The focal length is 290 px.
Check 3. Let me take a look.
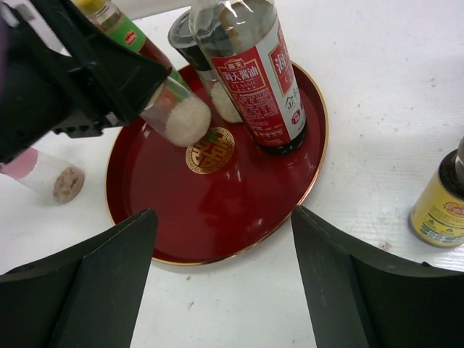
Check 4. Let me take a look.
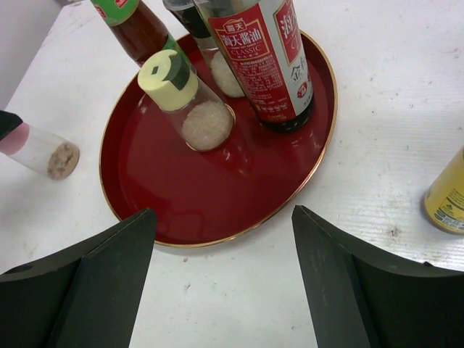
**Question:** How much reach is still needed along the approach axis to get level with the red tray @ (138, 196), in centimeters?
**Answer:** 12.8 cm

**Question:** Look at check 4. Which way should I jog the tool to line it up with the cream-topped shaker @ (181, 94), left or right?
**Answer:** left

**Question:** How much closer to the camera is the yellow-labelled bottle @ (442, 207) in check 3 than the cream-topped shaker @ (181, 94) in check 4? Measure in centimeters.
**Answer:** 8.1 cm

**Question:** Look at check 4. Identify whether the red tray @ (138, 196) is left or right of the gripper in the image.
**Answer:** left

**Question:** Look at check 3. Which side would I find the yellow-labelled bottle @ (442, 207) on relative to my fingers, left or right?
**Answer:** right

